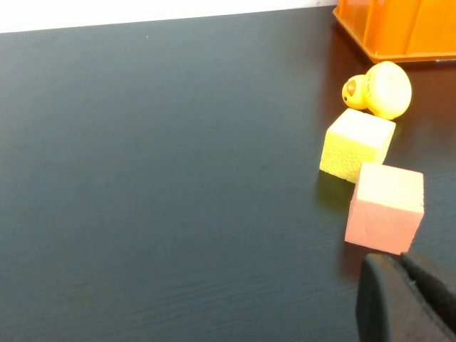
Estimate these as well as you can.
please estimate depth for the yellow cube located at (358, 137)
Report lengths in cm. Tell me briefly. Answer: From the viewpoint of this photo, the yellow cube located at (358, 137) is 26.9 centimetres away.
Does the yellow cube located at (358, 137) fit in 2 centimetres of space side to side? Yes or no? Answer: No
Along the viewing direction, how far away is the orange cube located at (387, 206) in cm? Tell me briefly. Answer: The camera sees the orange cube located at (387, 206) at a depth of 22.4 centimetres.
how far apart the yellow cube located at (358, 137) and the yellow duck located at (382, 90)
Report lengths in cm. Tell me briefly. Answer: Straight-line distance, the yellow cube located at (358, 137) to the yellow duck located at (382, 90): 7.2 centimetres.
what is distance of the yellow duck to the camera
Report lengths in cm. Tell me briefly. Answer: In this image, the depth of the yellow duck is roughly 32.0 centimetres.
